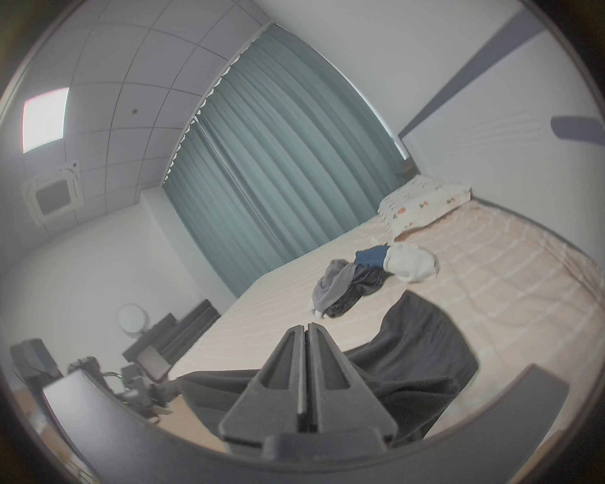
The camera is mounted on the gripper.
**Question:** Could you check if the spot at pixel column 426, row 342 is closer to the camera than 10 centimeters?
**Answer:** Nope.

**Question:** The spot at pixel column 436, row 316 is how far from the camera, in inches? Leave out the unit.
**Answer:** 11.3

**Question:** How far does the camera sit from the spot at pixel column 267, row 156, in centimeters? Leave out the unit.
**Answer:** 171.3

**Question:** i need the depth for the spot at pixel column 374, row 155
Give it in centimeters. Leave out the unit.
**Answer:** 137.3

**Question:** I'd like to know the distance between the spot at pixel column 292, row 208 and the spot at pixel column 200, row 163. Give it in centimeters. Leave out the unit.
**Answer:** 162.1

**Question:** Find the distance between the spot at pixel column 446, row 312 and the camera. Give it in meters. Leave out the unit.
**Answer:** 0.283

